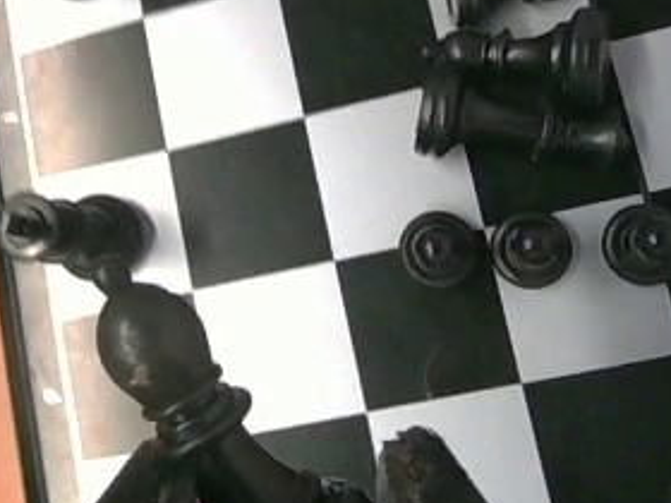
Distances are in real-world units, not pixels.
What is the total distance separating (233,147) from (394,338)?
0.053 m

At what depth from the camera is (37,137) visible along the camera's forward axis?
0.210 m

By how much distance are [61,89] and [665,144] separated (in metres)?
0.131

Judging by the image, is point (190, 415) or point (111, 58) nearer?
point (190, 415)

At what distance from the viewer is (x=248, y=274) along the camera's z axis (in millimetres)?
201

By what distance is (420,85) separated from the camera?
0.646ft

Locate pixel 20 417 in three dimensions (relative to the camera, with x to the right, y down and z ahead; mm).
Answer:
(-70, 36, 208)

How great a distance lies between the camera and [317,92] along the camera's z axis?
20.0 cm

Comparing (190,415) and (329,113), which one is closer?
(190,415)

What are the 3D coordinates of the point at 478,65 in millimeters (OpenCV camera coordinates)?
(28, -37, 187)

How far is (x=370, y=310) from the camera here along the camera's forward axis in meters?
0.196

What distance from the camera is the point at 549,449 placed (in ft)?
0.624

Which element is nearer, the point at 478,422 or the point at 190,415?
the point at 190,415

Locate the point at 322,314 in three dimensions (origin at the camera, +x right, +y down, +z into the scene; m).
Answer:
(-0.003, 0.013, 0.198)

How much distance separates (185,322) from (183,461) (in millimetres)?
12

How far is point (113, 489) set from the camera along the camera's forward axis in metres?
0.076

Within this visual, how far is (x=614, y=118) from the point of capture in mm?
181

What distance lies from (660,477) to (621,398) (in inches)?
0.62

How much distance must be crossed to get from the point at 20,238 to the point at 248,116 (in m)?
0.060

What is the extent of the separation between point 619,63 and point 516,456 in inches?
3.19

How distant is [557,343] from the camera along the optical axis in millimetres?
191
